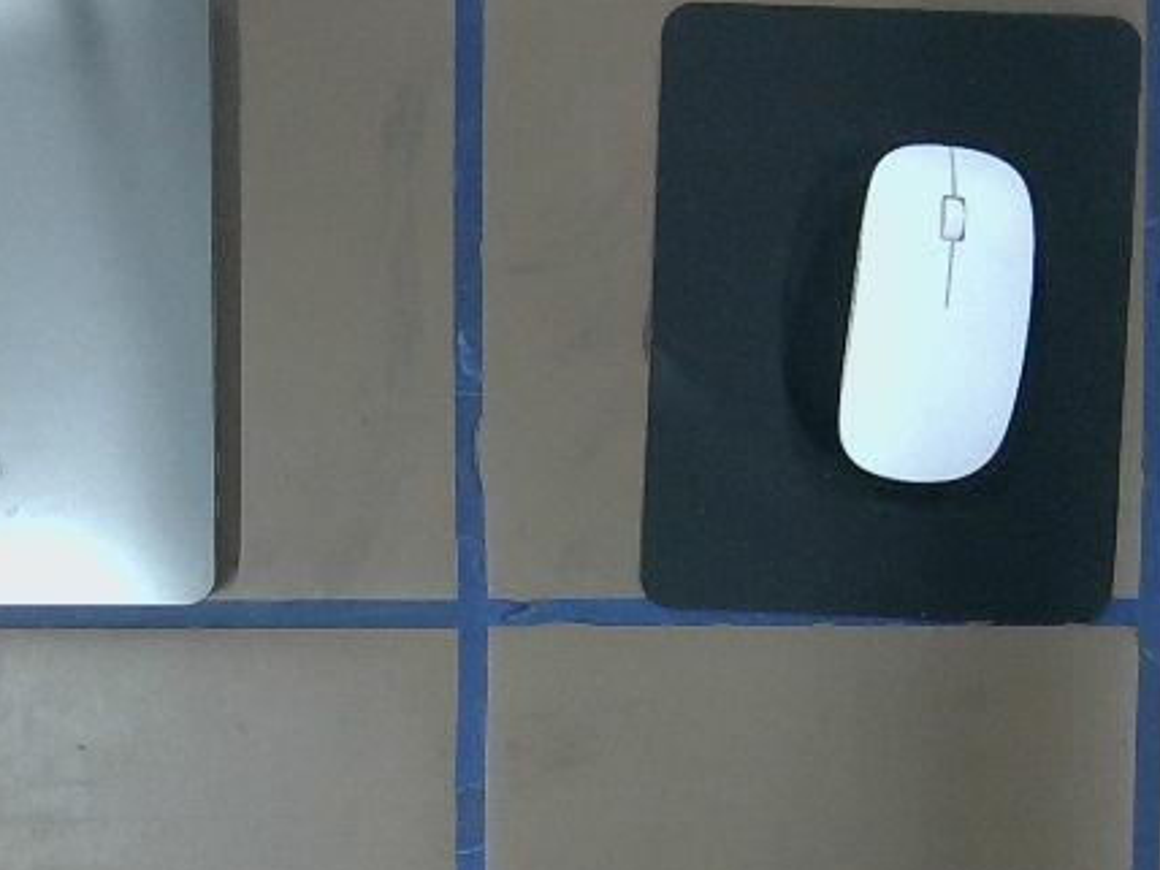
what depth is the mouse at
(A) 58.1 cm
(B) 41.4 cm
B

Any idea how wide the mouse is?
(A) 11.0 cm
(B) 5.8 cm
B

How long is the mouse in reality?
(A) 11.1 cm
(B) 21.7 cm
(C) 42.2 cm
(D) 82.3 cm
A

